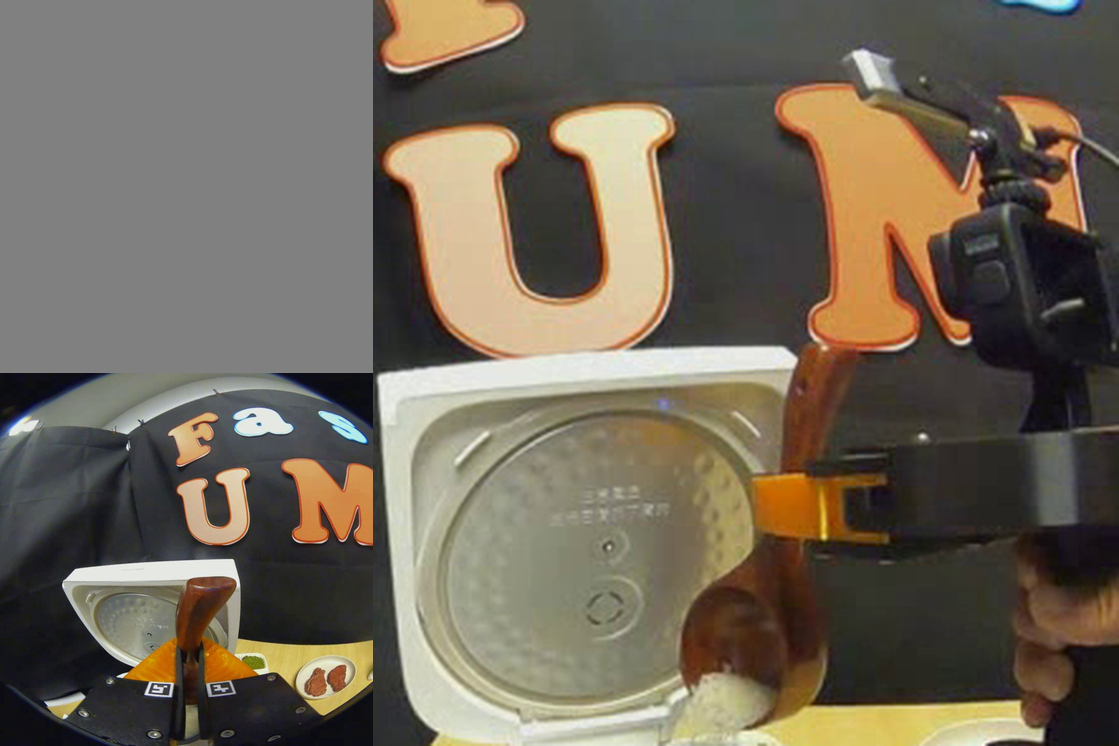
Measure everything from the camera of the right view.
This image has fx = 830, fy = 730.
### How far is point 477,297 from me, looking through this camera?
a. 64.3 inches
b. 116.6 inches
c. 35.5 inches
c

### Where along the depth axis is point 738,16, counting from the camera?
a. 68.0 inches
b. 34.2 inches
b

### Judging from the image, how far is point 545,178 from point 477,297?
a. 2.5 inches
b. 1.5 inches
c. 4.2 inches
d. 7.0 inches
d

### Please determine how far apart point 702,509 and point 738,16 are.
a. 46.9 inches
b. 81.1 inches
c. 27.1 inches
c

### Is the distance from the camera to point 545,178 smaller than the distance from the camera to point 631,400?
a. Yes
b. No
b

